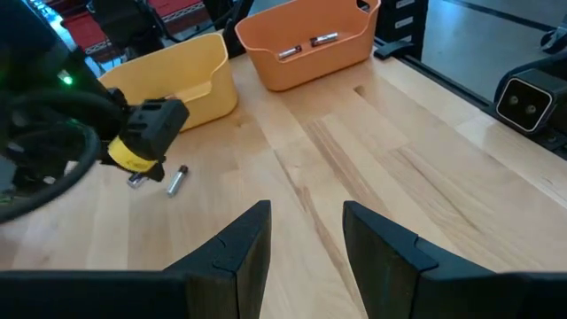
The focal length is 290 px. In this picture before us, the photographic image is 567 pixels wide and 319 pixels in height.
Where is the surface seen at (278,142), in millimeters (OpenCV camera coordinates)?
(-9, -26, 366)

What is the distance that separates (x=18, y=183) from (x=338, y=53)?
38.4 cm

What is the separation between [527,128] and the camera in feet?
0.904

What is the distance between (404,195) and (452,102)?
5.95 inches

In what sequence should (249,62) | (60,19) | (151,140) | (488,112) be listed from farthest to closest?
1. (60,19)
2. (249,62)
3. (488,112)
4. (151,140)

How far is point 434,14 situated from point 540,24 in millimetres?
648

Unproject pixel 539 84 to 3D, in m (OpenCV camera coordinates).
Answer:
(0.227, -0.070, 0.254)

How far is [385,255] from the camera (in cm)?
7.3

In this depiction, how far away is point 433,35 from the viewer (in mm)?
1932

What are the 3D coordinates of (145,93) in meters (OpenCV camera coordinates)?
(-0.240, -0.118, 0.490)

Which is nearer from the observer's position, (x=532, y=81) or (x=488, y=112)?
(x=532, y=81)

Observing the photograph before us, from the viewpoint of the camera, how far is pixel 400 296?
0.067 meters

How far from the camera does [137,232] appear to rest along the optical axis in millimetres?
318

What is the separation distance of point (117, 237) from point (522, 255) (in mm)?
383

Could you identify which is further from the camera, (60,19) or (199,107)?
(60,19)

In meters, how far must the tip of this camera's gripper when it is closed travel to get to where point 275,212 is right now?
0.188

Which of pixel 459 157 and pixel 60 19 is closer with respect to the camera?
pixel 459 157

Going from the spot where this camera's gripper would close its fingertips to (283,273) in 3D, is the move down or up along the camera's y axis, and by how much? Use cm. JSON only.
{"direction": "down", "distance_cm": 7.7}

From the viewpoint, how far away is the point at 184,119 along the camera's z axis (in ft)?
0.781

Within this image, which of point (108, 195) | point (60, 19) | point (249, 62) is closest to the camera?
point (108, 195)

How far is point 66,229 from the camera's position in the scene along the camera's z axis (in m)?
0.347

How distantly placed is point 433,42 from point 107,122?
2.120 m

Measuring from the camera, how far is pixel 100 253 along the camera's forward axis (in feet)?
1.017

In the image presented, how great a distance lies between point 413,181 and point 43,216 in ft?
1.497

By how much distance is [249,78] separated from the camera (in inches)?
19.62

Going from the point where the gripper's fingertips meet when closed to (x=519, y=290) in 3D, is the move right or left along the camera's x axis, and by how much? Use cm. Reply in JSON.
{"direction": "right", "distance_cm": 2.0}

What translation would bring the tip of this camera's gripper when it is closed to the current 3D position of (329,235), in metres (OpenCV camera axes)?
(0.029, 0.048, 0.153)
